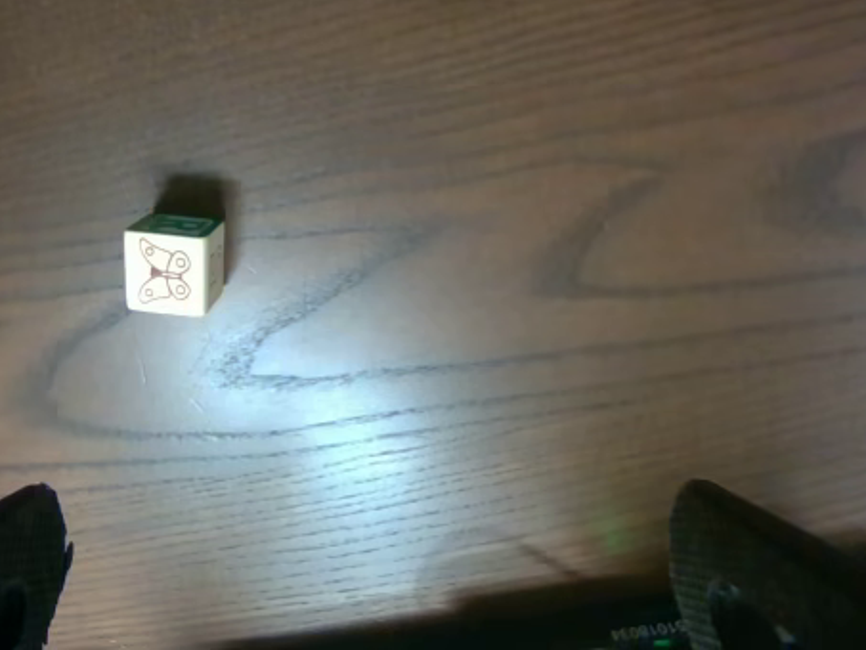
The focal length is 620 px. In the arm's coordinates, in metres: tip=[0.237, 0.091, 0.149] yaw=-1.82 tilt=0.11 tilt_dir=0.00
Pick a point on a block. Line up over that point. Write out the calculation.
Block: pixel (174, 241)
Going straight down, the gripper lands at: (370, 260)
Error right in the image ≈ -0.069 m
Error up in the image ≈ 0.015 m
Image right, in the arm's axes = (cos(yaw), sin(yaw)) = (cos(-1.82), sin(-1.82)) = (-0.247, -0.969)
Image up, in the arm's axes = (-sin(yaw), cos(yaw)) = (0.969, -0.247)
Move = error right · image right + error up · image up = -0.069 · (-0.247, -0.969) + 0.015 · (0.969, -0.247) = (0.032, 0.063) m
New position = tip + move = (0.237, 0.091) + (0.032, 0.063) = (0.269, 0.154) m
Length of the move = √(0.032² + 0.063²) = 0.071 m
Lined up before moving (within 0.02 m)? 0.071 ≥ 0.02, so no
